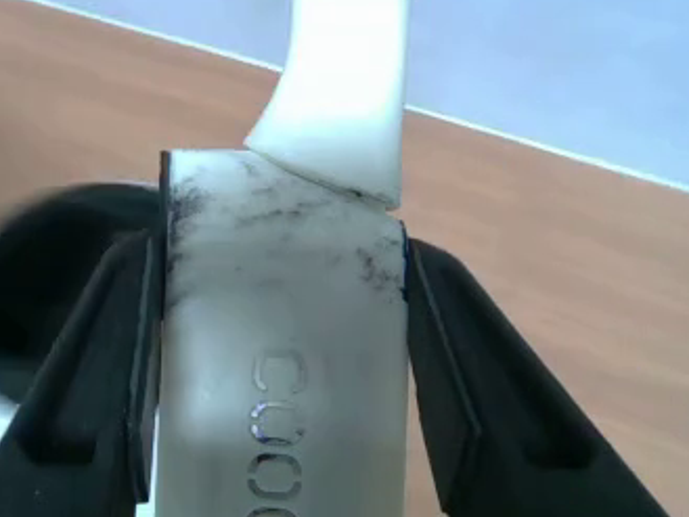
| dist the spatula seen at (287, 321) to the spot at pixel (235, 178) (millimeters) | 29 |
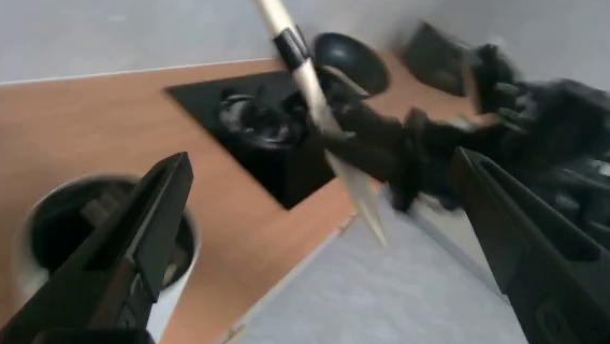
| dist the holder seen at (30, 238) to the spot at pixel (438, 264) (millimeters) | 2274 |
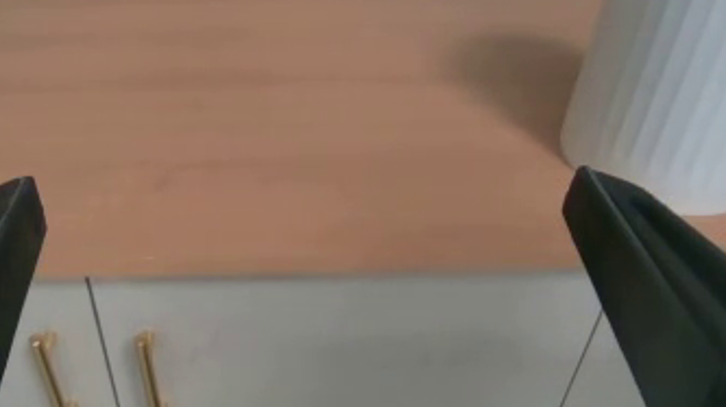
| dist the spot at pixel (572, 397) to the spot at pixel (528, 212) (millimeters) | 214 |
